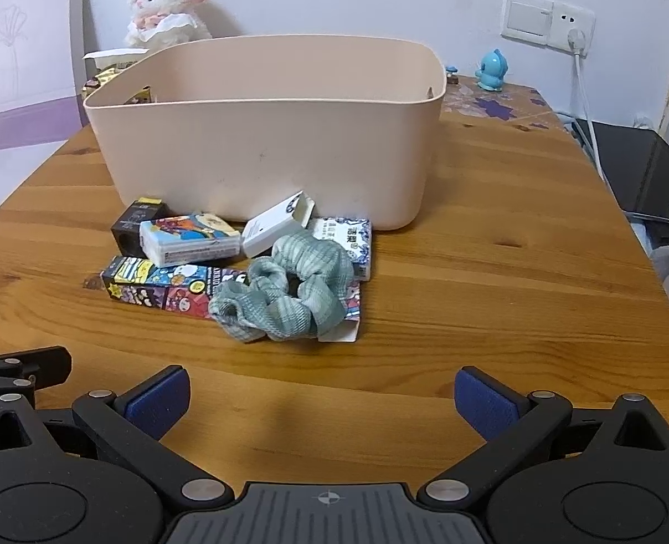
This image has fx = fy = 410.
Am I right that the spot at pixel (478, 364) is closer to the camera than the spot at pixel (20, 281), or not? Yes or no? -> yes
Am I right that the spot at pixel (45, 227) is closer to the camera than the spot at pixel (258, 159), or not? Yes or no? -> no
Am I right that the spot at pixel (483, 224) is closer to the camera than the spot at pixel (448, 116), or not? Yes or no? -> yes
How much distance separates the camera from the spot at pixel (408, 67) (cm)? Round it. -> 39 centimeters
